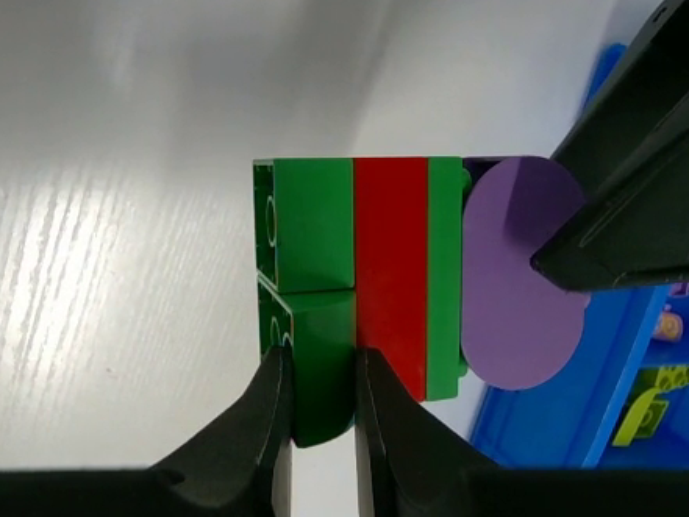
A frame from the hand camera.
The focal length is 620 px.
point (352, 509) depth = 14.9 in
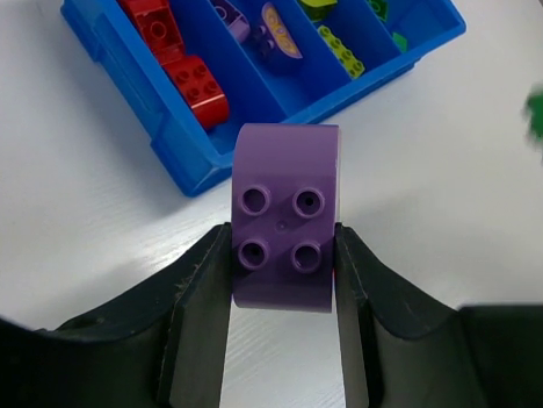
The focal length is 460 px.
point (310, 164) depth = 5.3 in
